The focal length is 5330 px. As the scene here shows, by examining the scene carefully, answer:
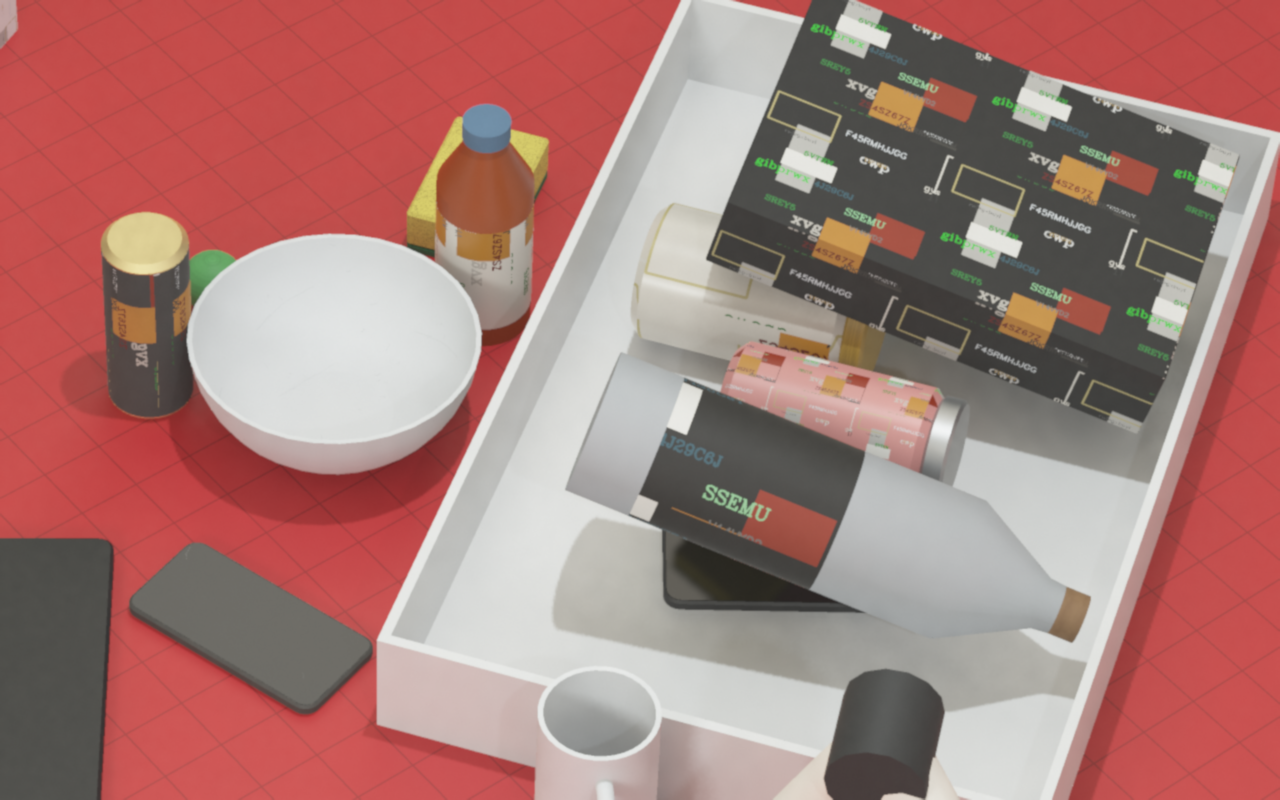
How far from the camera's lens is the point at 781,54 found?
11.445 feet

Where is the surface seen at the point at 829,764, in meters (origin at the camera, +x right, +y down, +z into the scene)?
(0.098, 0.189, 2.761)

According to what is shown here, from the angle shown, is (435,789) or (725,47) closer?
(435,789)

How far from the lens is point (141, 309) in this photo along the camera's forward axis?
322.7 centimetres

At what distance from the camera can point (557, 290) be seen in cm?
329.6

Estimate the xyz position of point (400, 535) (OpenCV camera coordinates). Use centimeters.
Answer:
(-14.6, 8.2, 324.2)

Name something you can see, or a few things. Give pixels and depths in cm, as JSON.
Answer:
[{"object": "box", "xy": [976, 210], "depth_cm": 326.1}, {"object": "bottle", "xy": [812, 510], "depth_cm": 309.3}]

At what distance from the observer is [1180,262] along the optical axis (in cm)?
327.4

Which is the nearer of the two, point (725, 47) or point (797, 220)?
point (797, 220)

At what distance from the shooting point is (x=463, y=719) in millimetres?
3108

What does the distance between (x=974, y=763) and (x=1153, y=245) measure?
36.2 centimetres

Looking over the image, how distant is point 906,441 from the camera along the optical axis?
3.169 meters

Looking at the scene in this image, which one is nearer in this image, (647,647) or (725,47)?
(647,647)

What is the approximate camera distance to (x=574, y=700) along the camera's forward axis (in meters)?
3.039

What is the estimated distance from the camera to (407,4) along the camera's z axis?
357.6 cm

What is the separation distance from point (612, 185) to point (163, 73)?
339 mm

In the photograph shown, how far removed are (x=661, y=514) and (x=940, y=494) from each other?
164 mm

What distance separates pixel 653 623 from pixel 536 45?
520mm
